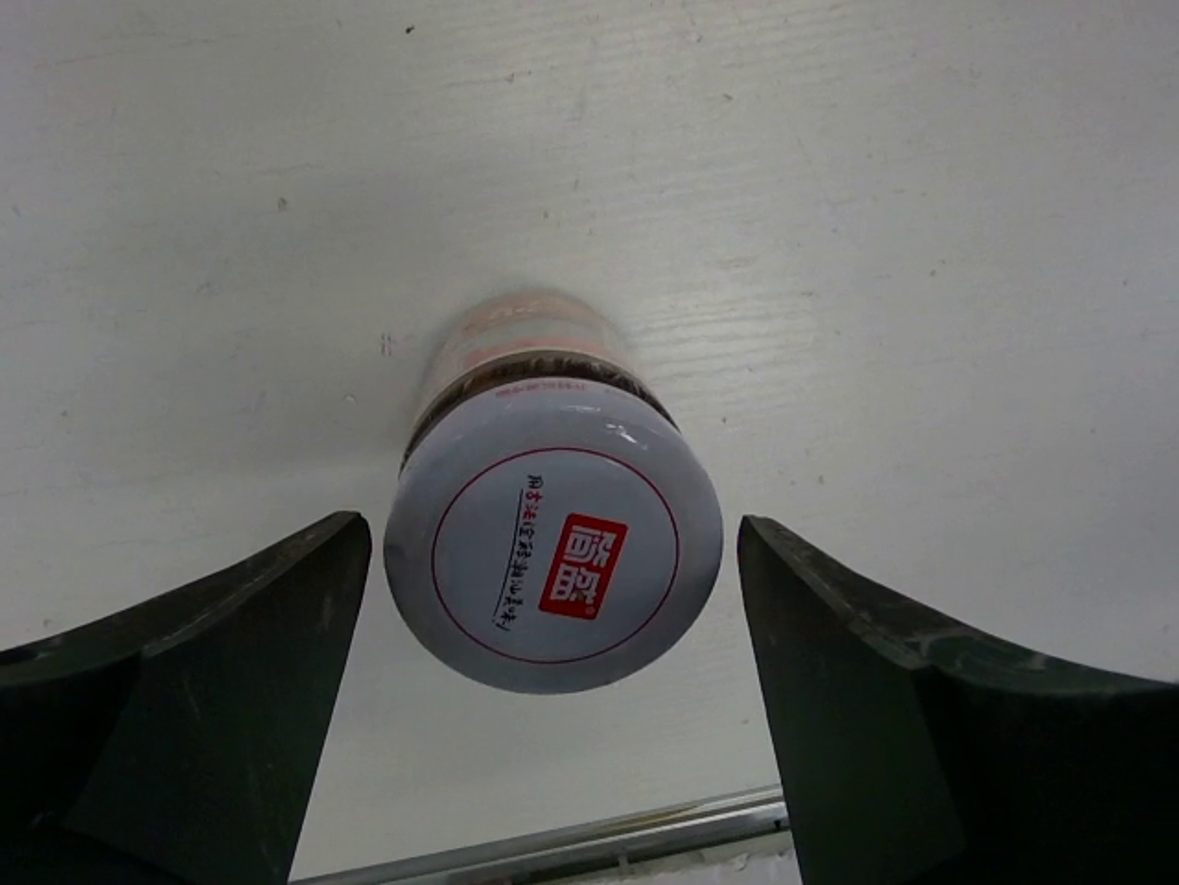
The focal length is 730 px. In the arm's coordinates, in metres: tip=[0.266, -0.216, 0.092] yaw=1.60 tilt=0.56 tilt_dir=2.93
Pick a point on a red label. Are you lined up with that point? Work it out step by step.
Red label: pixel (584, 566)
Spot straight below the gripper: (549, 531)
Offset right in the picture ≈ 0.004 m
Offset up in the picture ≈ 0.003 m
Picture right, in the arm's axes = (cos(yaw), sin(yaw)) = (cos(1.60), sin(1.60)) = (-0.029, 1.000)
Picture up, in the arm's axes = (-sin(yaw), cos(yaw)) = (-1.000, -0.029)
Move = offset right × picture right + offset up × picture up = 0.004 × (-0.029, 1.000) + 0.003 × (-1.000, -0.029) = (-0.003, 0.004) m
Target = tip + move = (0.266, -0.216) + (-0.003, 0.004) = (0.263, -0.212) m
Length of the move = √((-0.003)² + 0.004²) = 0.005 m
Lined up (within 0.02 m)? 0.005 < 0.02, so yes
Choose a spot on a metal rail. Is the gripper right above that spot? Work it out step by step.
Metal rail: pixel (553, 849)
Spot straight below the gripper: (549, 531)
Offset right in the picture ≈ 0.009 m
Offset up in the picture ≈ -0.185 m
Picture right, in the arm's axes = (cos(yaw), sin(yaw)) = (cos(1.60), sin(1.60)) = (-0.029, 1.000)
Picture up, in the arm's axes = (-sin(yaw), cos(yaw)) = (-1.000, -0.029)
Move = offset right × picture right + offset up × picture up = 0.009 × (-0.029, 1.000) + (-0.185) × (-1.000, -0.029) = (0.185, 0.014) m
Target = tip + move = (0.266, -0.216) + (0.185, 0.014) = (0.451, -0.202) m
Length of the move = √(0.185² + 0.014²) = 0.186 m
Lined up (within 0.02 m)? 0.186 ≥ 0.02, so no
